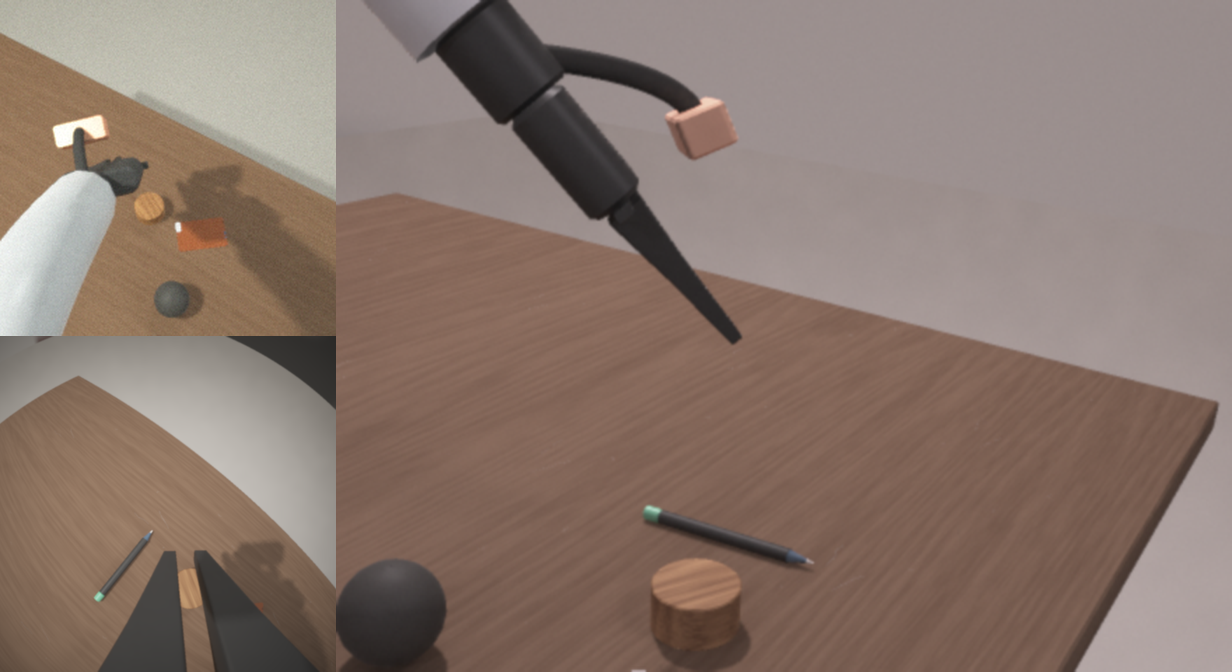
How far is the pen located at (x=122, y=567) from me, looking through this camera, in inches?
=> The camera is 9.4 inches from the pen located at (x=122, y=567).
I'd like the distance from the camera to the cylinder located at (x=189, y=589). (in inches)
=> I'd estimate 8.7 inches.
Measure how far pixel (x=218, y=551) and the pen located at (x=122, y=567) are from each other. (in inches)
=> Close to 5.6 inches.
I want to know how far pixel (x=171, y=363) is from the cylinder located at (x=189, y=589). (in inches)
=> Around 99.1 inches.
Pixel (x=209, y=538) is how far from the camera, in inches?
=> Depth: 11.1 inches.
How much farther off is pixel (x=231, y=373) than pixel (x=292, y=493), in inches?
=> Roughly 28.2 inches farther from the camera.
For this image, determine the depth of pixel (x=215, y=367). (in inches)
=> Pixel (x=215, y=367) sits about 80.0 inches away.
